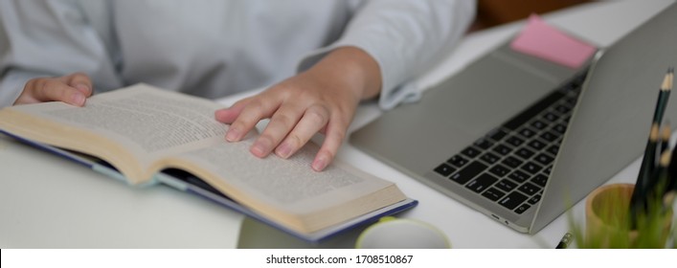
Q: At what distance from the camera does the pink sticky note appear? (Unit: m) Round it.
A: Around 1.17 m.
